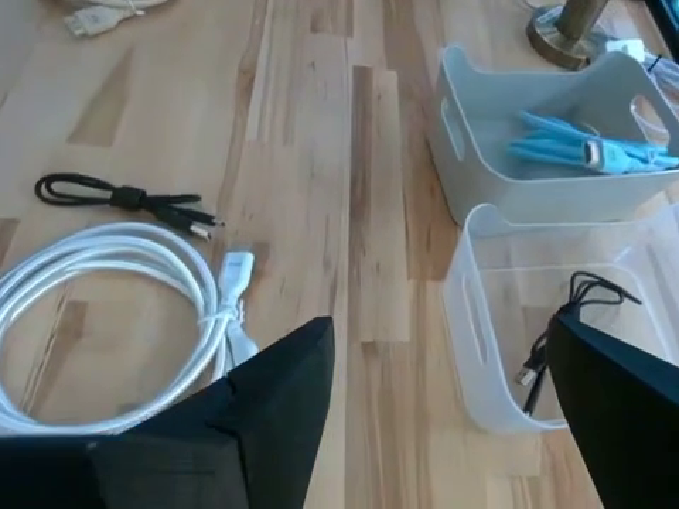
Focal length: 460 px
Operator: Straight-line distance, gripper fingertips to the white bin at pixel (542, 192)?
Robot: 23.8 cm
